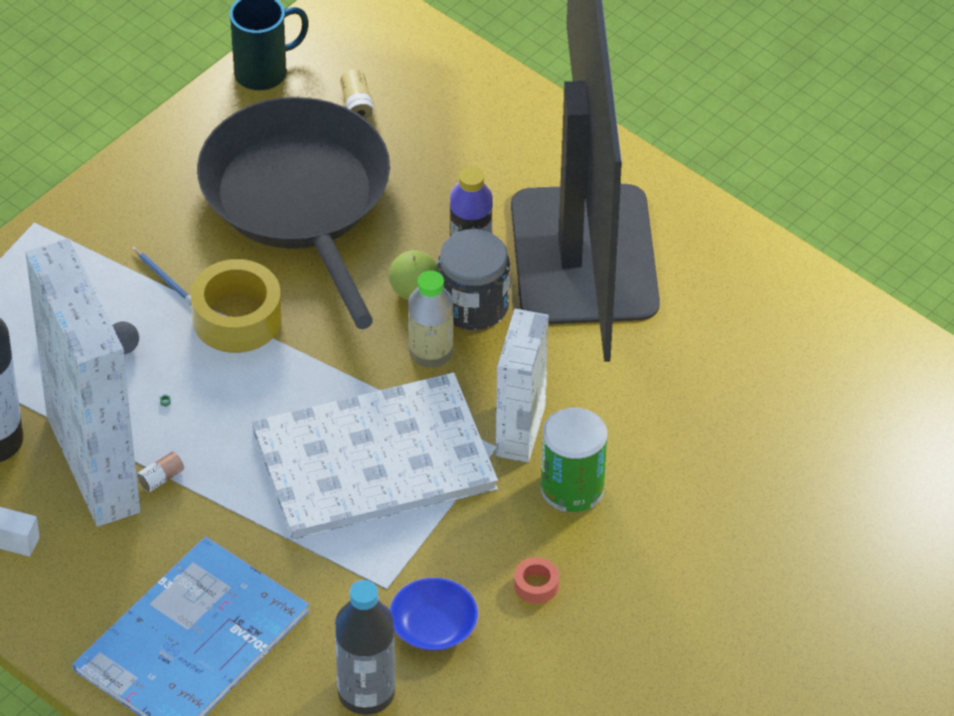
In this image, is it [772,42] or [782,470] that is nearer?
[782,470]

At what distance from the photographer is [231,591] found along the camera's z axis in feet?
13.505

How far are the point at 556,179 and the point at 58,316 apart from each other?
31.48 inches

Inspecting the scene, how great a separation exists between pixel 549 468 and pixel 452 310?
9.99 inches

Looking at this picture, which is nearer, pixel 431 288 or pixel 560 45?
pixel 431 288

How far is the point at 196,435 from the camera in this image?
427.6cm

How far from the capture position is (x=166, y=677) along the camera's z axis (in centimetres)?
403.9

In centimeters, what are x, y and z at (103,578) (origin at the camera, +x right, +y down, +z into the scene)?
(-42.6, 25.1, 414.3)

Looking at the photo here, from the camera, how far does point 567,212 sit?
4360 mm

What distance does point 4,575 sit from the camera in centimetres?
414.4

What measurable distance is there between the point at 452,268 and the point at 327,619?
474mm

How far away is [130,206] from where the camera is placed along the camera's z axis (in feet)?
14.797

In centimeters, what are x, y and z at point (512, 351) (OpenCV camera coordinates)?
(4.0, -0.7, 414.6)

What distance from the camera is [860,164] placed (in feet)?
17.758

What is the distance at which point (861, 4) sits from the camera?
563.0 centimetres

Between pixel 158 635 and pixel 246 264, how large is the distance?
0.532m
